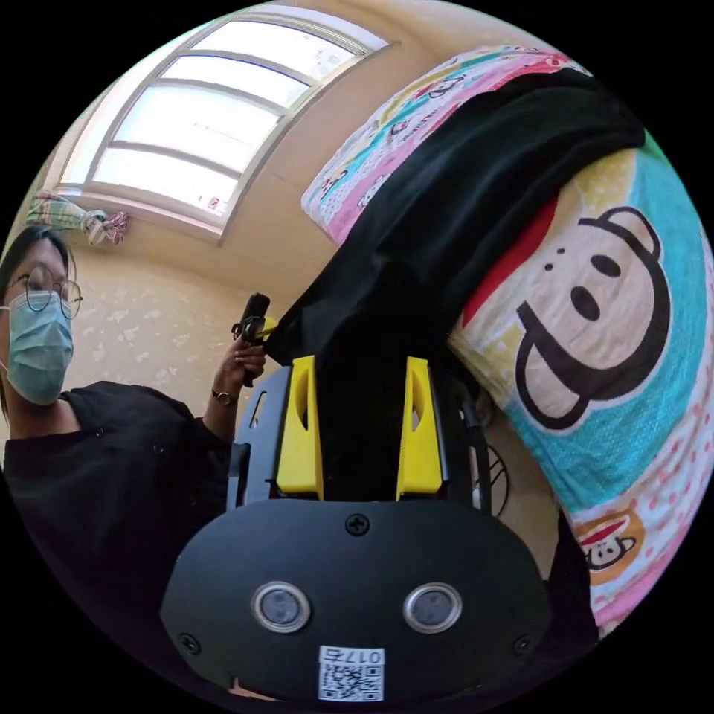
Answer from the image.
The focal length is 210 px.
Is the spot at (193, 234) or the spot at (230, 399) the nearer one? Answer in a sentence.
The nearer to the camera, of the spot at (193, 234) and the spot at (230, 399), is the spot at (230, 399).

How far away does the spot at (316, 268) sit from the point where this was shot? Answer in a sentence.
The distance between the lens and the spot at (316, 268) is 1546 mm.

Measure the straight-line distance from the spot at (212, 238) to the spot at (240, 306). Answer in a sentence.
Between the spot at (212, 238) and the spot at (240, 306), the distance is 573 mm.

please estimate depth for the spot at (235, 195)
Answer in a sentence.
From where the picture was taken, the spot at (235, 195) is about 1084 mm away.

